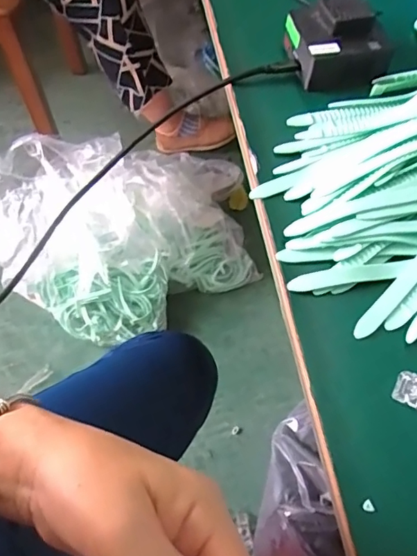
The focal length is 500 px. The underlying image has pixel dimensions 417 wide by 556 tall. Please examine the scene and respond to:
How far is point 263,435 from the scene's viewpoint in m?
1.025

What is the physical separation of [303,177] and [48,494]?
282 millimetres

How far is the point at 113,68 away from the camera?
1154 millimetres

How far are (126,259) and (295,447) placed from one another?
0.534 m

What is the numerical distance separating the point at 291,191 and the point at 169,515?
254 millimetres

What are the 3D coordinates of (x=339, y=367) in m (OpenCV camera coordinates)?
(0.085, 0.058, 0.322)

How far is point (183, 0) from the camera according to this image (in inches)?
61.00

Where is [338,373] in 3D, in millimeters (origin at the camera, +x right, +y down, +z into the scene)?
(84, 62, 321)

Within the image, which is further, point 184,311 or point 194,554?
point 184,311

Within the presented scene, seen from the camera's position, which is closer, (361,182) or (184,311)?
(361,182)

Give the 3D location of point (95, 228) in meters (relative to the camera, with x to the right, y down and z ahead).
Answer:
(-0.246, -0.107, 1.090)

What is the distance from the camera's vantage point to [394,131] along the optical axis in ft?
1.291

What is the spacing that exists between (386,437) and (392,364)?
0.150 feet

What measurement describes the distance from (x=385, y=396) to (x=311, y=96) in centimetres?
26.8

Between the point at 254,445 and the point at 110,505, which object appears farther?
the point at 254,445

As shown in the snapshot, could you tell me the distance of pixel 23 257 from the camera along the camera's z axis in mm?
1056

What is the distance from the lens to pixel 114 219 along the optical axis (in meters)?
1.105

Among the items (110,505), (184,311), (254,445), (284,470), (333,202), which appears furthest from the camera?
(184,311)

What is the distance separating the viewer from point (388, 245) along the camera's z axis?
35.5 centimetres

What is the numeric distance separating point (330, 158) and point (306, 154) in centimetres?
1.9

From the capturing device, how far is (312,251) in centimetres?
35.2

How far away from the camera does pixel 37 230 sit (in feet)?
3.468

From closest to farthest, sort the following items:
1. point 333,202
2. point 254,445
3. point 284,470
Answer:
point 333,202 < point 284,470 < point 254,445
